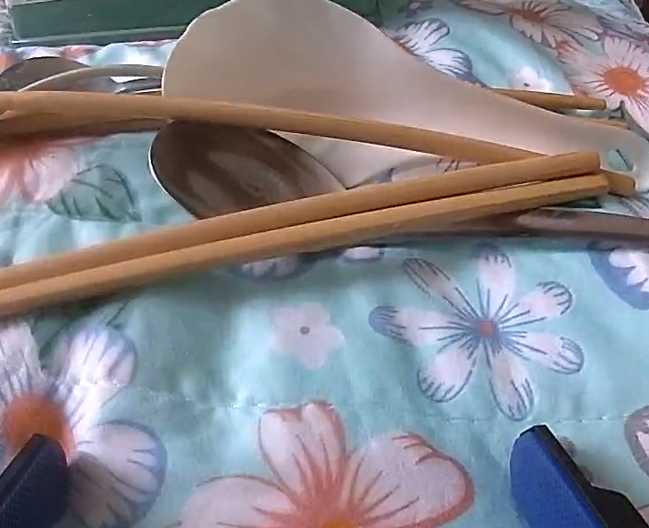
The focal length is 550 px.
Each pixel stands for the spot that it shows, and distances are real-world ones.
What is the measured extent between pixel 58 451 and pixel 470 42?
20.7 cm

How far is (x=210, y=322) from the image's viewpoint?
0.130 metres

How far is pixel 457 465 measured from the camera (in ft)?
0.349

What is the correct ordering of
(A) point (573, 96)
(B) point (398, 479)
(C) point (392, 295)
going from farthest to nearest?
1. (A) point (573, 96)
2. (C) point (392, 295)
3. (B) point (398, 479)

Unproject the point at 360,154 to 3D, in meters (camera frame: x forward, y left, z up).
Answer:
(0.169, -0.011, 0.034)

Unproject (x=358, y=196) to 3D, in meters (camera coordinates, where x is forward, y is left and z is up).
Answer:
(0.140, -0.009, 0.017)

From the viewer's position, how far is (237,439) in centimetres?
11.0

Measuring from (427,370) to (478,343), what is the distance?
0.052 feet

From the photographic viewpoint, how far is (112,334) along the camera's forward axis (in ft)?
0.405

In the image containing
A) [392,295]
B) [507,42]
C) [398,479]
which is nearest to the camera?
[398,479]

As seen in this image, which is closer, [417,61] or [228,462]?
[228,462]

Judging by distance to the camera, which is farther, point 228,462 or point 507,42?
point 507,42

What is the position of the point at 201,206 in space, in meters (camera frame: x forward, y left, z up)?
(0.143, 0.033, 0.015)

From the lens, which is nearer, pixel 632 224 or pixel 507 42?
pixel 632 224

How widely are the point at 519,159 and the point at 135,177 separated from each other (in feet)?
0.378

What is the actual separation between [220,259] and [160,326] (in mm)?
22

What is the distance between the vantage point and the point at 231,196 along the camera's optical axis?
150 millimetres

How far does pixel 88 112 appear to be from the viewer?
15.8 centimetres

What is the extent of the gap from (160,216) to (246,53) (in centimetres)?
5.7

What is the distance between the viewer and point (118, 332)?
12.4cm

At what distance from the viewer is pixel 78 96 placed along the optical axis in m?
0.157

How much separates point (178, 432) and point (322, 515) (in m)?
0.035

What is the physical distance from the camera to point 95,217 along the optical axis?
0.484 ft
